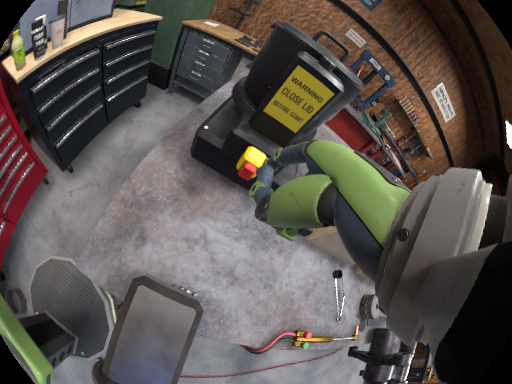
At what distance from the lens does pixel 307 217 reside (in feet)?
0.278

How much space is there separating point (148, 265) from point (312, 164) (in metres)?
0.387

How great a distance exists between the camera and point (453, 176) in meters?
0.027

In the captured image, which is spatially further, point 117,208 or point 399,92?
point 399,92

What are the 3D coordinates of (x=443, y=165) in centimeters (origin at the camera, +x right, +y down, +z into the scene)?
(562.9, -79.6, 308.9)

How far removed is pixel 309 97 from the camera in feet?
0.846

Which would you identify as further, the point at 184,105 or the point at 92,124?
the point at 184,105

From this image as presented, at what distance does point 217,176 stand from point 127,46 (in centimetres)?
120.2

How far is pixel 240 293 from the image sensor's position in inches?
15.21

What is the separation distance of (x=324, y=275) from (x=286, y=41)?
2.208 ft

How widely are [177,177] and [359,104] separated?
2.301m

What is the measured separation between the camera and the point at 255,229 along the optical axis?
0.487m

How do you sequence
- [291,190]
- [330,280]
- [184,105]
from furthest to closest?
[184,105] > [330,280] > [291,190]

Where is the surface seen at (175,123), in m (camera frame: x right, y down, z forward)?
(-0.794, -0.676, 1.528)

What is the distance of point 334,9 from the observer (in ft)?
5.706

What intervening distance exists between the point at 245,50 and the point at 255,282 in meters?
1.548

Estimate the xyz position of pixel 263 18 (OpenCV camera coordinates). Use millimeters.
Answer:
(148, -3428, 2281)

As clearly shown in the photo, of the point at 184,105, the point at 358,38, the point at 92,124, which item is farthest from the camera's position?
the point at 358,38

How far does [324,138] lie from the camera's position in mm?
958

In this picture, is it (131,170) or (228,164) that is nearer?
(228,164)

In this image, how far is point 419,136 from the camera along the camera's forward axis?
2939 millimetres

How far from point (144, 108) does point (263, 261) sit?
183.1cm

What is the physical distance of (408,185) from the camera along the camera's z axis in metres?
3.876
